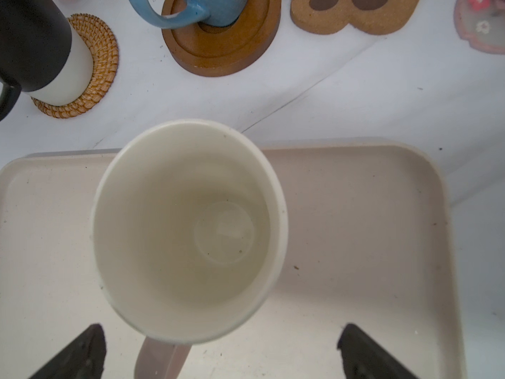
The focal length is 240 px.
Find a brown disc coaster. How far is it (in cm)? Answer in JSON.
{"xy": [211, 51], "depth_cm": 21.0}
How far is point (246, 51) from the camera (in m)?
0.203
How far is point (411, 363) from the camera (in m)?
0.155
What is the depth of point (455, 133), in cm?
17.0
